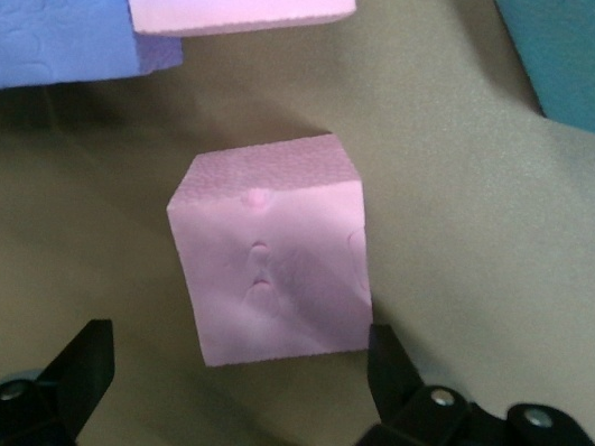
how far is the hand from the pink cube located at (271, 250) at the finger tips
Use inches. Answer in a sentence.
The Euclidean distance from the gripper fingertips to the pink cube located at (271, 250) is 2.0 inches.
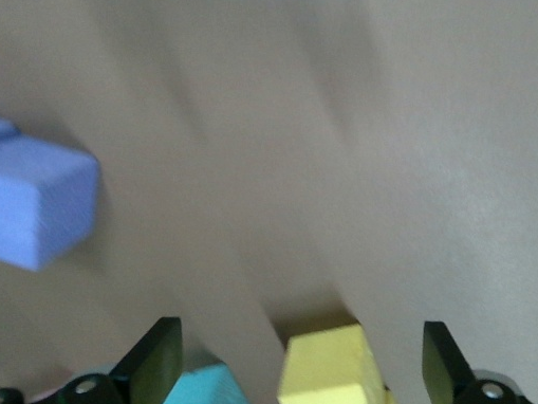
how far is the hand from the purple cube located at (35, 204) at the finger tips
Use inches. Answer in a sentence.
The Euclidean distance from the gripper fingertips to the purple cube located at (35, 204) is 7.3 inches.
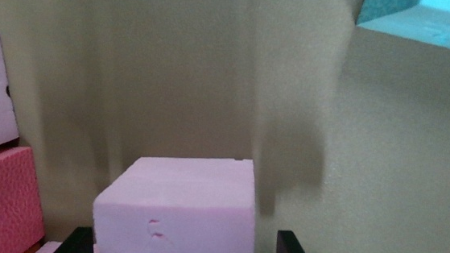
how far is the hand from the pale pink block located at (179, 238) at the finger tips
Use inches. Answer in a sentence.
The Euclidean distance from the gripper fingertips to the pale pink block located at (179, 238) is 2.0 inches.
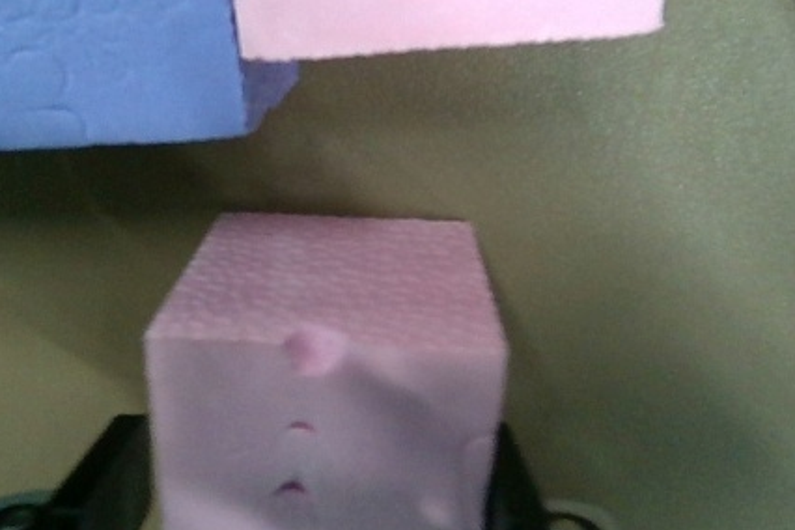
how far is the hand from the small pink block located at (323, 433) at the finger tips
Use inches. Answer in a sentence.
The Euclidean distance from the gripper fingertips to the small pink block located at (323, 433) is 1.8 inches.
